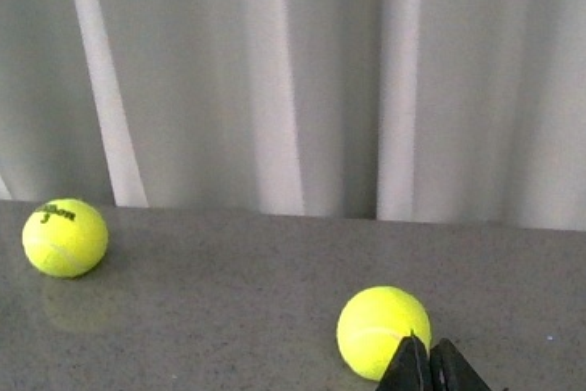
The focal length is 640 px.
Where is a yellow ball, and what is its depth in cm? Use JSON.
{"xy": [63, 232], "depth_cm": 54.9}
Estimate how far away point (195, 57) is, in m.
0.621
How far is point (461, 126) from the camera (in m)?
0.625
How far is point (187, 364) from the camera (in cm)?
48.8
